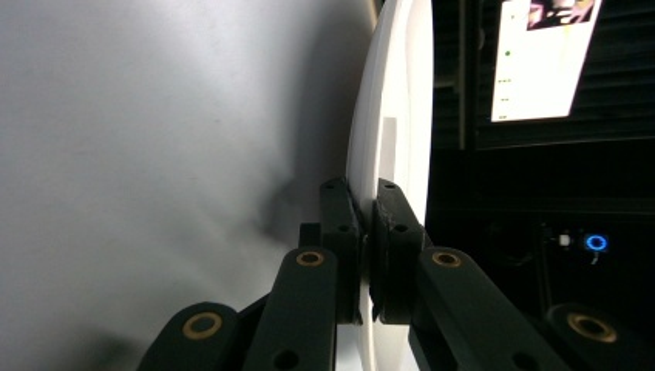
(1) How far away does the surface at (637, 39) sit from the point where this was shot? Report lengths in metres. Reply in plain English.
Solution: From the viewpoint of this photo, the surface at (637, 39) is 1.37 m away.
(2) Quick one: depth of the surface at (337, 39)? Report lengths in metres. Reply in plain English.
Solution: The estimated depth of the surface at (337, 39) from the camera is 0.16 m.
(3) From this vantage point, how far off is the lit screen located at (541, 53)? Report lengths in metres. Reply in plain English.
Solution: The lit screen located at (541, 53) sits 1.31 m from the camera.
